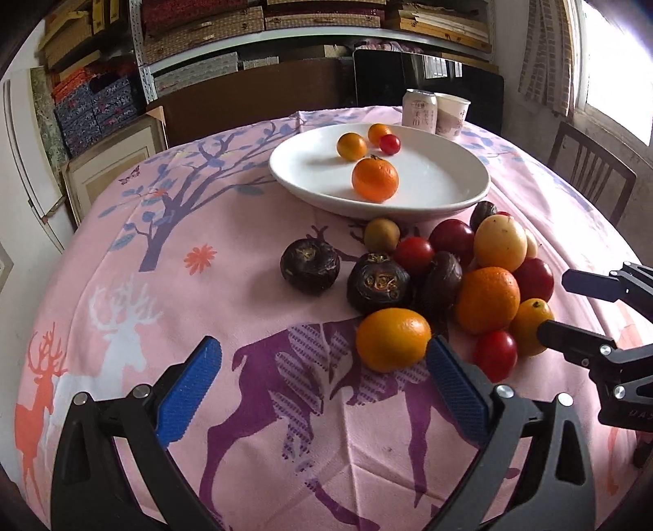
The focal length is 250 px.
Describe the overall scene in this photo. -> Robot gripper jaws with blue pads reach toward a table covered by a pink cloth printed with deer and trees. A white plate with a few small round fruits sits near a pile of orange, red, yellow and dark produce. Behind the table are a can, a cup, crowded shelves, a wooden chair and a bright window.
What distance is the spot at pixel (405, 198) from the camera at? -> around 23.9 cm
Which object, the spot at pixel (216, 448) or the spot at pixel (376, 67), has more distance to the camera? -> the spot at pixel (376, 67)
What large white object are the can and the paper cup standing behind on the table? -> An oval plate
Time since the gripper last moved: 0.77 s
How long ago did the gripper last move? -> 0.77 s
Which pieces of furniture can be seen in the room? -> Table, chair, shelves
